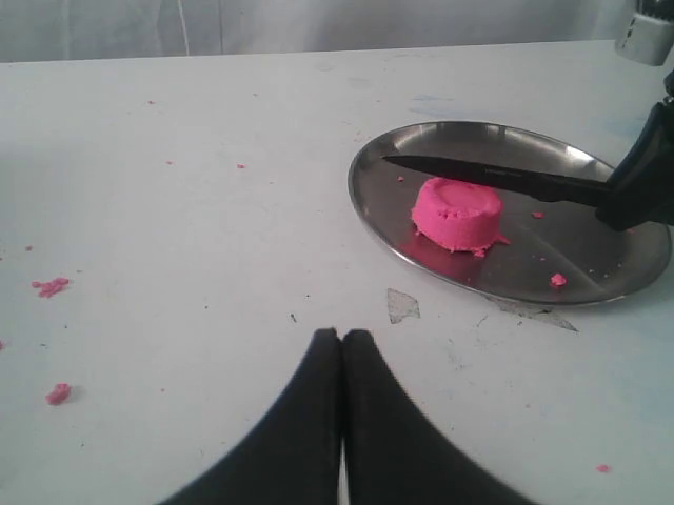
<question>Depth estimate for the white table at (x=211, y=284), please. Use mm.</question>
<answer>349 mm.</answer>
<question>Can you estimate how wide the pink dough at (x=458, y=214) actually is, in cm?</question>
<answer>6.6 cm.</answer>
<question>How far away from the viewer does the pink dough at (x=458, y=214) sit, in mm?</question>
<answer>378 mm.</answer>
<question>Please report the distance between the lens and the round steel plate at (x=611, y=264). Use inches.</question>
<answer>15.1 in.</answer>
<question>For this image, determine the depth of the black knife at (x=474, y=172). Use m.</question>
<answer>0.378 m.</answer>
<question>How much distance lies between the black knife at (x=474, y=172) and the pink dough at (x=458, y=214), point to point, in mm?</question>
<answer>33 mm.</answer>
